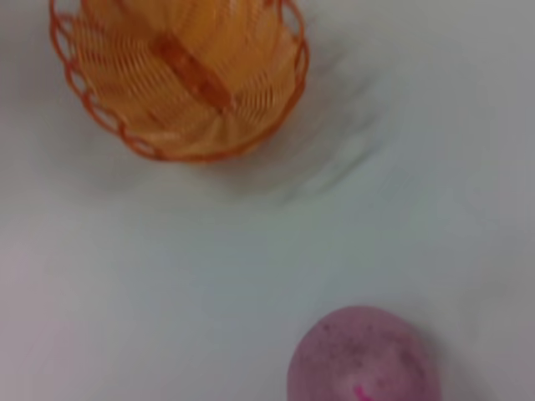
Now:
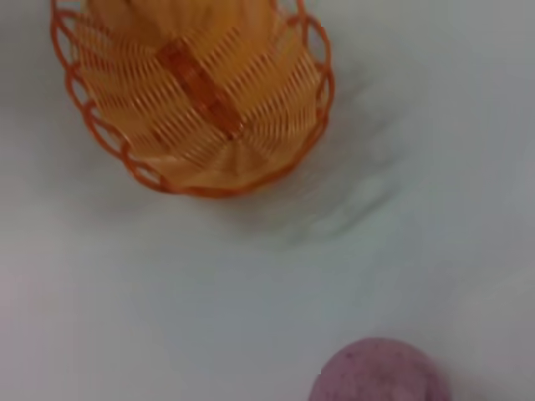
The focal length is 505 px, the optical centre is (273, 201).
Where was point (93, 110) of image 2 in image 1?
[91, 97]
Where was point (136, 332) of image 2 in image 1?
[140, 293]
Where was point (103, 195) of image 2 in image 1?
[103, 172]
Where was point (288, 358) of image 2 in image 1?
[282, 307]
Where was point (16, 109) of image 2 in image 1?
[20, 100]
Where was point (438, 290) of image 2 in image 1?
[419, 234]
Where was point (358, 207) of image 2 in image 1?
[341, 164]
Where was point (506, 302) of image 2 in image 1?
[485, 241]
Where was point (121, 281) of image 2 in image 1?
[124, 248]
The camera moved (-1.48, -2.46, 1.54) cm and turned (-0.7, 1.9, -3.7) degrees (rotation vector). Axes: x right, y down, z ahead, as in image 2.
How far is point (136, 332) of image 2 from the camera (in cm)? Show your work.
In image 1: (140, 293)
Lens distortion: small
Without the rotation = (140, 293) rotated by (0.7, -1.9, 3.7) degrees = (117, 278)
Disparity in y = 278 - 332 = -54 px
Pixels from centre = 278 - 201 = 77 px
Depth = (focal length · move down - pixels from centre · move ahead) / disparity = (505 · (-2.46) - 77 · 1.54) / (-54) = (-1242.3 - 118.58) / (-54) = -1360.88 / (-54) = 25.2 cm
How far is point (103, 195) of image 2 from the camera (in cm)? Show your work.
In image 1: (103, 172)
Lens distortion: small
Without the rotation = (103, 172) rotated by (0.7, -1.9, 3.7) degrees = (86, 154)
Disparity in y = 154 - 195 = -41 px
Pixels from centre = 154 - 201 = -47 px
Depth = (focal length · move down - pixels from centre · move ahead) / disparity = (505 · (-2.46) - (-47) · 1.54) / (-41) = (-1242.3 - (-72.38)) / (-41) = -1169.92 / (-41) = 28.5 cm
